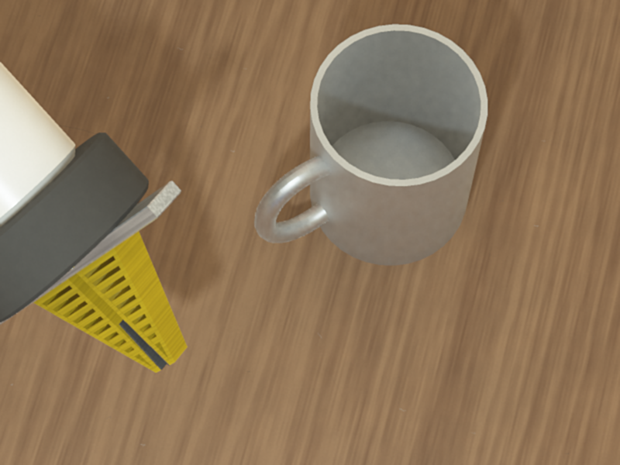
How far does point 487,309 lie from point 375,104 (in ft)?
0.374

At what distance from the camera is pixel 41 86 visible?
90.5 centimetres

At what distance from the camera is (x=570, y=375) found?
0.853m

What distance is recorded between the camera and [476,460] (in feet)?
2.749

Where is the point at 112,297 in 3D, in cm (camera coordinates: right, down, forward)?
(-7.9, 2.6, 71.3)

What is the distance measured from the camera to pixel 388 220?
2.672 feet

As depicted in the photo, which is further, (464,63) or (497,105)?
(497,105)

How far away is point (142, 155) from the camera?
89.2 centimetres

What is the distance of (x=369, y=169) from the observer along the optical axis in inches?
34.86

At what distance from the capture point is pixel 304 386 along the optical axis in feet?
2.791

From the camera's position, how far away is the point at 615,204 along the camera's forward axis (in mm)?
883

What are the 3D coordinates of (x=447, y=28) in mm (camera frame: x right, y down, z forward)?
(71, -105, 917)

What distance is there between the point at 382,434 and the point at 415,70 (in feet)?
0.564

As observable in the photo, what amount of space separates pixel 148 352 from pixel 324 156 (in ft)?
0.419

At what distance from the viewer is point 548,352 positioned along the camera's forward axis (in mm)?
857

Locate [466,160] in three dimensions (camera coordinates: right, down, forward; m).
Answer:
(0.069, -0.031, 0.783)

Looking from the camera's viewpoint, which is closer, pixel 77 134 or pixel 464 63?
pixel 464 63

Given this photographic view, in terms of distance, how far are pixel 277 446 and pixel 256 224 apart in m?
0.108

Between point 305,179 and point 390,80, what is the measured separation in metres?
0.086

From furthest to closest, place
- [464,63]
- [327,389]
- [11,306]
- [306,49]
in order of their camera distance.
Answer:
[306,49] > [327,389] > [464,63] > [11,306]

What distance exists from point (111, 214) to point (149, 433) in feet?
0.624

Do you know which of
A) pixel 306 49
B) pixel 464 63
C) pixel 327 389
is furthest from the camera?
pixel 306 49
